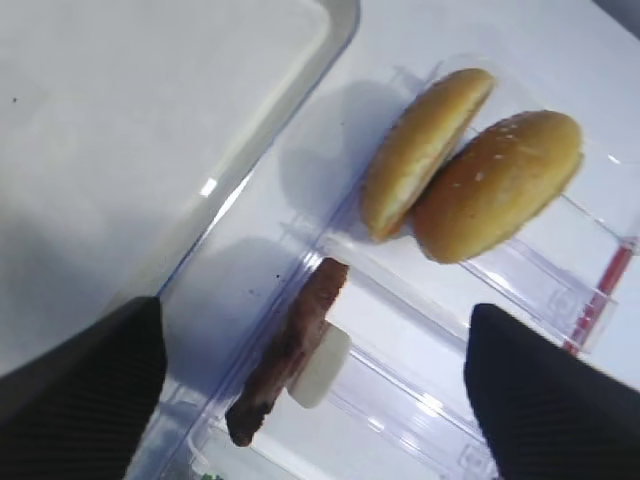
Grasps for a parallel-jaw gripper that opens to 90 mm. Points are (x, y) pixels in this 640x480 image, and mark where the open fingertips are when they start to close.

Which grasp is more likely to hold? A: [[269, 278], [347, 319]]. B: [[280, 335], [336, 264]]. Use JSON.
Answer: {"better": "A", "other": "too_narrow"}

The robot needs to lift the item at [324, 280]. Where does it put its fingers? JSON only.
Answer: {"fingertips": [[247, 317], [316, 360]]}

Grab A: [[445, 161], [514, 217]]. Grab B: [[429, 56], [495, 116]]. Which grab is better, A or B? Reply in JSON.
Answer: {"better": "B", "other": "finger_hits_object"}

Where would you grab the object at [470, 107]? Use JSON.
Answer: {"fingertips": [[369, 115], [454, 174]]}

